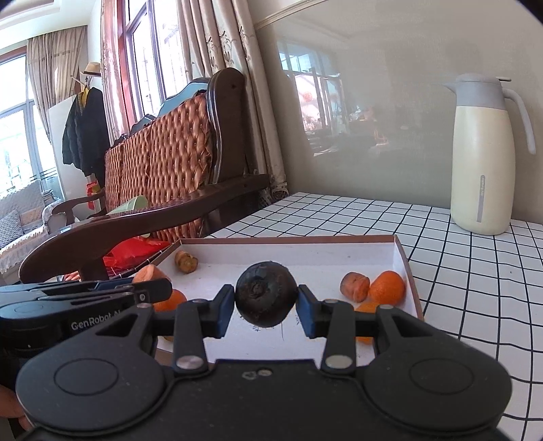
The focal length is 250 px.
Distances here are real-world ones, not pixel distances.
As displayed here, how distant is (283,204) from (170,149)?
46.0 cm

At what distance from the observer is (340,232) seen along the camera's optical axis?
43.3 centimetres

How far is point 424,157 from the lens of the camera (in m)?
0.462

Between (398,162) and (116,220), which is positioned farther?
(398,162)

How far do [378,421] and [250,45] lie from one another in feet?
2.630

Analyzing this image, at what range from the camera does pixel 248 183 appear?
0.665 metres

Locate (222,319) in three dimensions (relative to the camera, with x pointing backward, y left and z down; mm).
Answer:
(-98, 18, 36)

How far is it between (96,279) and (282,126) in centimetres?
62.9

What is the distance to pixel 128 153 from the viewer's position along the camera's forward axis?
119.7 cm

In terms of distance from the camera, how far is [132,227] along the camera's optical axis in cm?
45.2

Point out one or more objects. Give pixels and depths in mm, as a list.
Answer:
- checked tablecloth (475, 282): 230 mm
- box (400, 254): 256 mm

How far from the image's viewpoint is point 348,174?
2.029ft

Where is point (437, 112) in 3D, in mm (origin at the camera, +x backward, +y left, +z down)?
(-400, -361, -248)

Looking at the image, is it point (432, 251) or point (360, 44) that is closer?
point (432, 251)

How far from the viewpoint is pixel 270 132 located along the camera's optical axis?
695 millimetres

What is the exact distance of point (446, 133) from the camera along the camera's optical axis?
1.324 ft

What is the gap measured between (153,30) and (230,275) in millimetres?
1688
